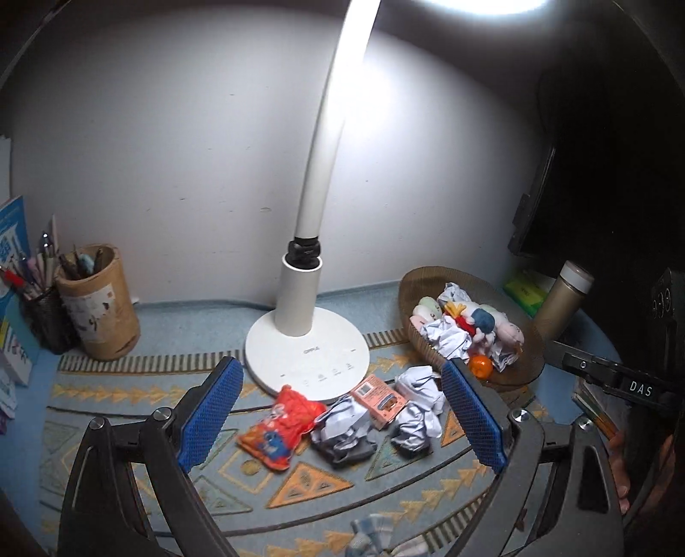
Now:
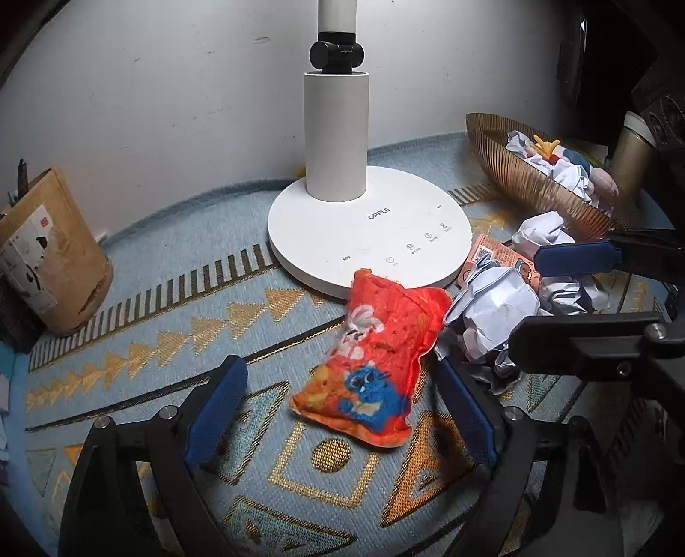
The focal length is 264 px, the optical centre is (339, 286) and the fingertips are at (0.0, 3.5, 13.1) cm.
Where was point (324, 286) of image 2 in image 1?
[267, 388]
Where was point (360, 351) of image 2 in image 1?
[272, 424]
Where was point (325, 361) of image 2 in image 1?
[257, 424]
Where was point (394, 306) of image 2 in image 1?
[294, 408]
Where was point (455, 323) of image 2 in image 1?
[321, 423]
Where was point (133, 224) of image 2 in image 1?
[158, 302]
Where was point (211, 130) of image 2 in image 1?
[223, 263]
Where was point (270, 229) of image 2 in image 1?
[246, 343]
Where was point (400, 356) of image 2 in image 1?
[291, 431]
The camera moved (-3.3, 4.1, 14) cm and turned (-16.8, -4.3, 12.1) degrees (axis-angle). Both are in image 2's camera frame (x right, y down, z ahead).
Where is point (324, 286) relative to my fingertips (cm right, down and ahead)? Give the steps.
Same point in image 1: (267, 388)
Lens distortion: too large to triangulate
Estimated depth ≈ 15.3 cm
Right of the camera = (x - centre x) * depth / focal length = (324 - 339) * 15.3 / 264 = -0.9 cm
Down from the camera = (y - centre y) * depth / focal length = (286 - 286) * 15.3 / 264 = 0.0 cm
Offset = (right, down, depth) - fingertips = (-0.9, 0.0, 15.3) - (0.0, 3.5, 13.1) = (-0.9, -3.5, 2.2) cm
Would closing now pinch that exact spot? no
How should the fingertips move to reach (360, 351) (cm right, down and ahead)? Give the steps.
Same point in image 1: (272, 424)
Lens distortion: too large to triangulate
Estimated depth ≈ 11.1 cm
Right of the camera = (x - centre x) * depth / focal length = (360 - 339) * 11.1 / 264 = 0.9 cm
Down from the camera = (y - centre y) * depth / focal length = (351 - 286) * 11.1 / 264 = 2.7 cm
Offset = (right, down, depth) - fingertips = (0.9, 2.7, 11.1) - (0.0, 3.5, 13.1) = (0.9, -0.8, -2.0) cm
Would closing now pinch that exact spot? maybe
